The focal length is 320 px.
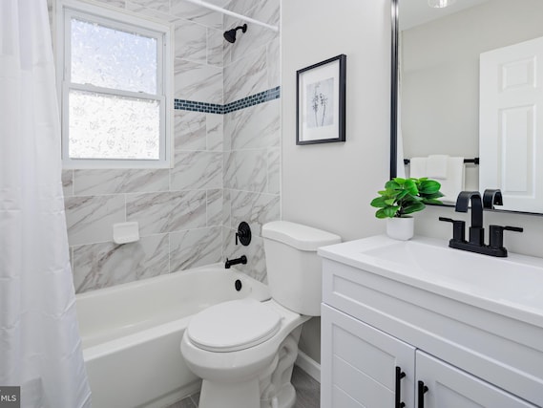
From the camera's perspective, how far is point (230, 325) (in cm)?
144

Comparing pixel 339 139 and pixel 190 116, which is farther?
pixel 190 116

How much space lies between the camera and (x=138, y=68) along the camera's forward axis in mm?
2227

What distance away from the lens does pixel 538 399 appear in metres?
0.69

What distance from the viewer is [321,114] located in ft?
5.65

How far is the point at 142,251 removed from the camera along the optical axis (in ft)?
7.31

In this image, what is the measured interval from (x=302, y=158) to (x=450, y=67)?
0.83 meters

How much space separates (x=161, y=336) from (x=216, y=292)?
0.88 metres

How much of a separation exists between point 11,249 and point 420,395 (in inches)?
51.9

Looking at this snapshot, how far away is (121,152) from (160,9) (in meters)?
1.04

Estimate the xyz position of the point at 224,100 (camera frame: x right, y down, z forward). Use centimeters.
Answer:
(-37, -82, 253)

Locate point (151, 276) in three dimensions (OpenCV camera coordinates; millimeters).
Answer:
(-868, 523, 2271)

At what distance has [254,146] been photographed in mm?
2212

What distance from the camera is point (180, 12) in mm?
2297

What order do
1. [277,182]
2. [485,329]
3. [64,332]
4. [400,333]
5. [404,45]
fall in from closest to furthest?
[485,329], [400,333], [64,332], [404,45], [277,182]

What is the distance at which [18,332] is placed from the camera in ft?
3.46

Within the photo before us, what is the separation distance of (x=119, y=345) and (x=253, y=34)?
2.05m

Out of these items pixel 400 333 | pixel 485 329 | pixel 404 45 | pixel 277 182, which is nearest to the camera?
pixel 485 329

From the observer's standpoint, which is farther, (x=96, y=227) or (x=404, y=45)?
(x=96, y=227)

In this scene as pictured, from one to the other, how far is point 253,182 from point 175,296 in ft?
3.30

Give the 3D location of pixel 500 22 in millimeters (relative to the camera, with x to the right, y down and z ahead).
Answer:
(779, -618, 1120)

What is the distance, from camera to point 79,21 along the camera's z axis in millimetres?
1986
